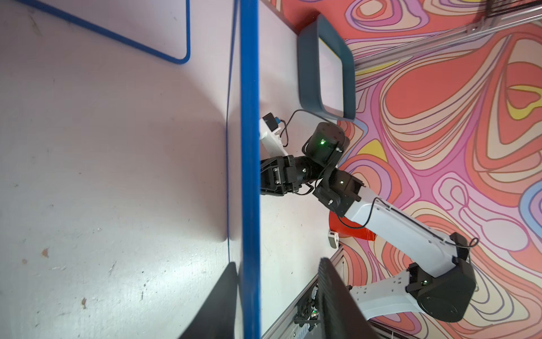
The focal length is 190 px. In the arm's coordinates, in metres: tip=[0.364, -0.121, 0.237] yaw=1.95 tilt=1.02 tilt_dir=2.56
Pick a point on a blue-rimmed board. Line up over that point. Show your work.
Blue-rimmed board: at (147, 26)
Where the gripper would land: (127, 218)
Error right in the picture ≈ 0.014 m
Error up in the picture ≈ 0.228 m
Picture right, in the arm's axes = (cos(yaw), sin(yaw)) = (cos(1.95), sin(1.95)) = (-0.370, 0.929)
Picture up, in the arm's axes = (-sin(yaw), cos(yaw)) = (-0.929, -0.370)
Move = error right × picture right + error up × picture up = 0.014 × (-0.370, 0.929) + 0.228 × (-0.929, -0.370) = (-0.217, -0.071) m
Target = tip + move = (0.364, -0.121) + (-0.217, -0.071) = (0.147, -0.192) m
Length of the move = √((-0.217)² + (-0.071)²) = 0.228 m
Lined up before moving (within 0.02 m)? 0.228 ≥ 0.02, so no
